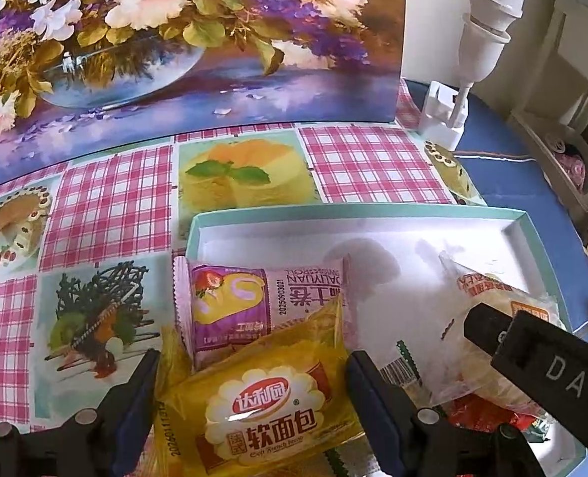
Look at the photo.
From this vantage point, how far off is the surface at column 501, row 409, in inches? Just the number.
Answer:
4.8
Estimate the distance that separates the surface at column 310, row 104 and the surface at column 17, row 131. (Unit: inches) Just the number.
Answer:
12.2
the camera and the surface at column 310, row 104 more than 30 in apart? (yes/no)
Answer:
no
